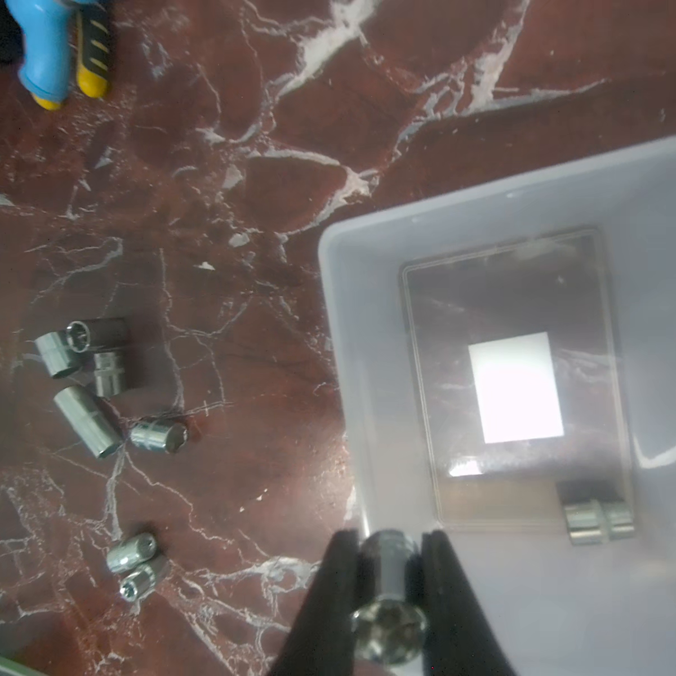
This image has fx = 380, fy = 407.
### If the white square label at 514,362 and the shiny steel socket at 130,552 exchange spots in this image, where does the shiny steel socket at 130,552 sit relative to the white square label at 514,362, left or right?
right

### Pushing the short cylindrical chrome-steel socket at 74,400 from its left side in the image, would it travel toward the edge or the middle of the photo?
the middle

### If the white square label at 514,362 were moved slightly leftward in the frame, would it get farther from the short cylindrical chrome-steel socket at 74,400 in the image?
no

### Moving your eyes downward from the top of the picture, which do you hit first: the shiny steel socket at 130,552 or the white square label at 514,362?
the white square label

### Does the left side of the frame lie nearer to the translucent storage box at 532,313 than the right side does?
no

